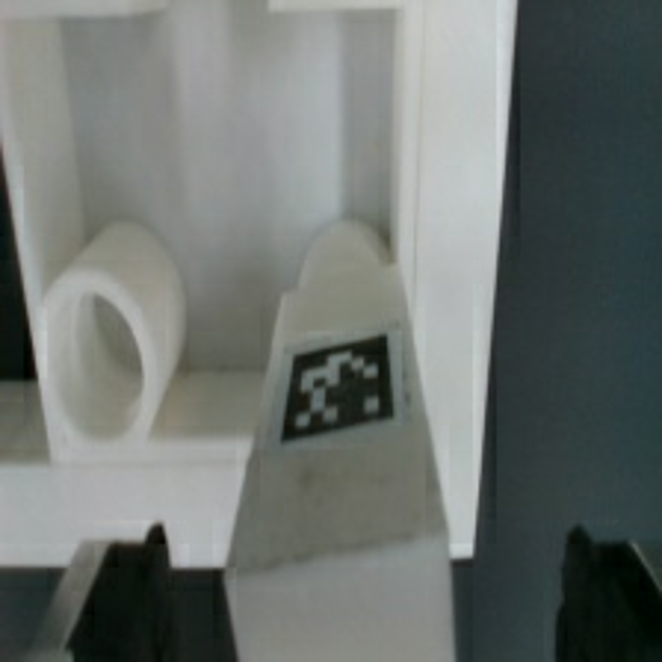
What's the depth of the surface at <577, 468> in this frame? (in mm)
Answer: 168
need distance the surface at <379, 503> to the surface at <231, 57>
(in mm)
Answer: 95
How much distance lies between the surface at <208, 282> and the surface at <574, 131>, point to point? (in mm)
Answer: 117
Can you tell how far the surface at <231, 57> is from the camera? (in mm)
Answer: 136
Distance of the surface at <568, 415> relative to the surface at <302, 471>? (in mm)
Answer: 121
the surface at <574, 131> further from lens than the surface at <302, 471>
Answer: Yes
